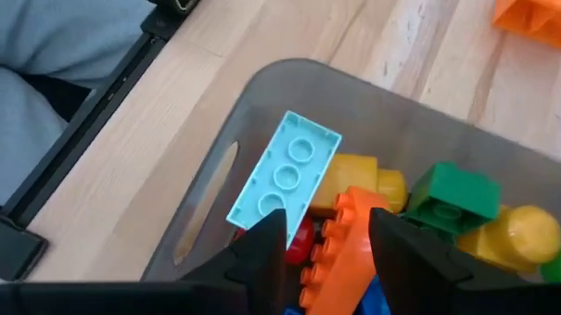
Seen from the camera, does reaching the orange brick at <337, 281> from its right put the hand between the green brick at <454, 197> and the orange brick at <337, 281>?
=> yes
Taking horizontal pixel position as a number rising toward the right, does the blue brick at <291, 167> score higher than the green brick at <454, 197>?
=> no
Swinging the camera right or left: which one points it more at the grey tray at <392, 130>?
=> right
